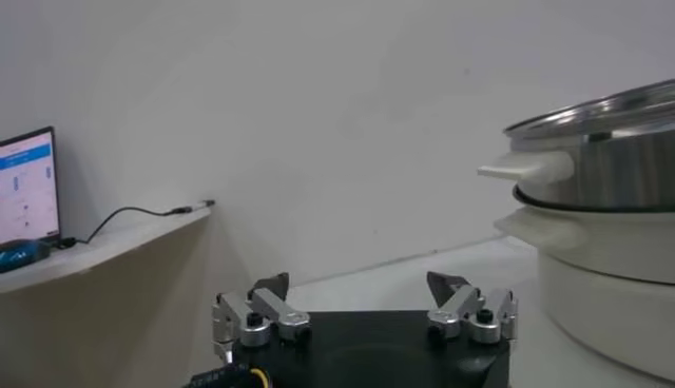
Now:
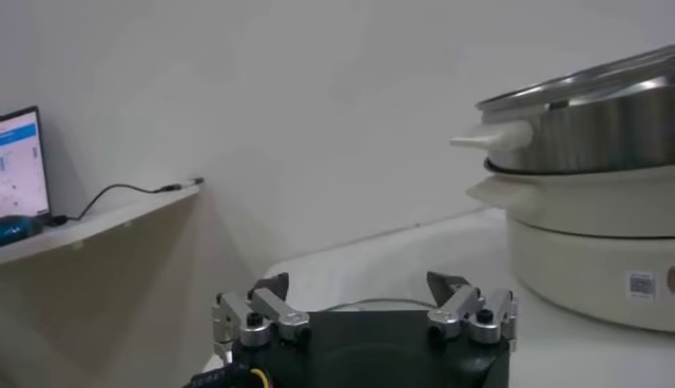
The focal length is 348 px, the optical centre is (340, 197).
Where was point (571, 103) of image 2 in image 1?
[614, 135]
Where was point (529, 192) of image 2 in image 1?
[568, 228]
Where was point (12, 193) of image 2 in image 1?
[23, 213]
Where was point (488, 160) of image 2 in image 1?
[518, 189]
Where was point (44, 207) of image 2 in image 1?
[55, 228]
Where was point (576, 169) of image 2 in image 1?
[624, 206]
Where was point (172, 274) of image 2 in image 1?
[180, 298]
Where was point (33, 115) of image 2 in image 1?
[48, 135]
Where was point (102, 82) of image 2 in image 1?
[117, 104]
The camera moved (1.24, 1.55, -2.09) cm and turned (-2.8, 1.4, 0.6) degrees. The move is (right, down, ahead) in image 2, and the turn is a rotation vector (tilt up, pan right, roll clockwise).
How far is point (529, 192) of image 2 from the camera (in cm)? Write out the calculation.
Same point in image 1: (568, 228)
Lens distortion: small
Corrected for the turn = (568, 228) rotated by (2.8, -1.4, -0.6) degrees = (556, 208)
Parallax in x = 556 - 529 = 27 px
Pixels from centre = 556 - 340 = 216 px
Depth = (focal length × move right - pixels from centre × move ahead) / parallax = (348 × 1.24 - 216 × (-2.09)) / 27 = (431.52 - (-451.44)) / 27 = 882.96 / 27 = 32.7 cm
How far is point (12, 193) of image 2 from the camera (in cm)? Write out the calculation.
Same point in image 1: (23, 213)
Lens distortion: small
Corrected for the turn = (23, 213) rotated by (2.8, -1.4, -0.6) degrees = (8, 200)
Parallax in y = 200 - 193 = 7 px, too small to triangulate
Depth by eye ≈ 72.9 cm
